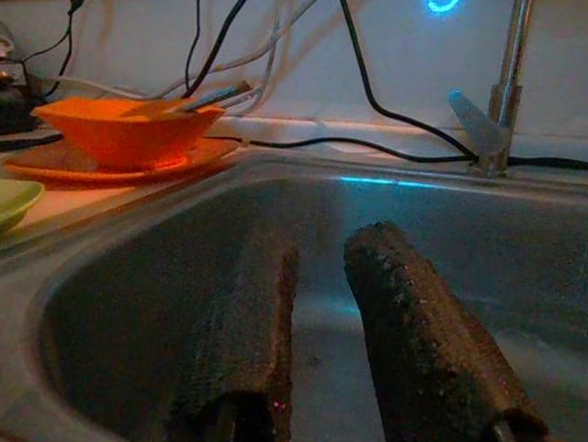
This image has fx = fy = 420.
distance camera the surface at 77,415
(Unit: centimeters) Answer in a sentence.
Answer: Relative to the camera, the surface at 77,415 sits at a depth of 12.3 cm.
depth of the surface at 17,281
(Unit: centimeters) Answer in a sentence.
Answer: Relative to the camera, the surface at 17,281 sits at a depth of 19.9 cm.
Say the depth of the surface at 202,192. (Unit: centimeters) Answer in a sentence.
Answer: The estimated depth of the surface at 202,192 from the camera is 36.0 cm.
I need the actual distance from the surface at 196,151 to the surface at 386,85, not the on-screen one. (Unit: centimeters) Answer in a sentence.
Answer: The surface at 196,151 and the surface at 386,85 are 22.1 cm apart.
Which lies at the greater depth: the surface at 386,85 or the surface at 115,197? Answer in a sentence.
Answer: For the surface at 386,85 versus the surface at 115,197, the deeper object is the surface at 386,85.
